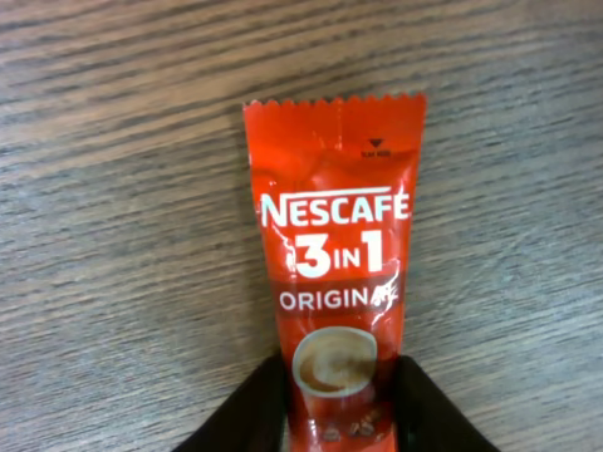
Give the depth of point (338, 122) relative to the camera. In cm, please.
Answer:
Around 7.4 cm
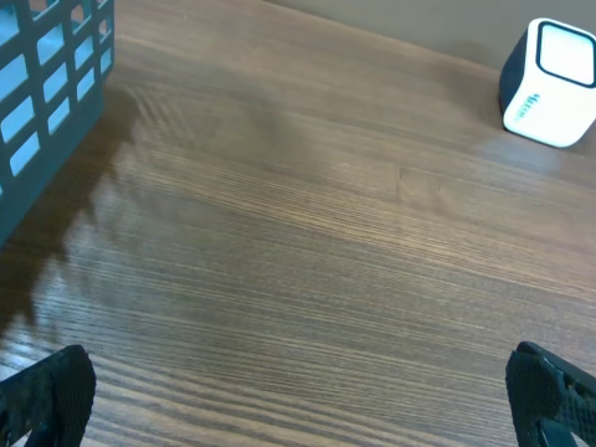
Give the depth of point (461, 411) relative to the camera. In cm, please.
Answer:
Around 22.7 cm
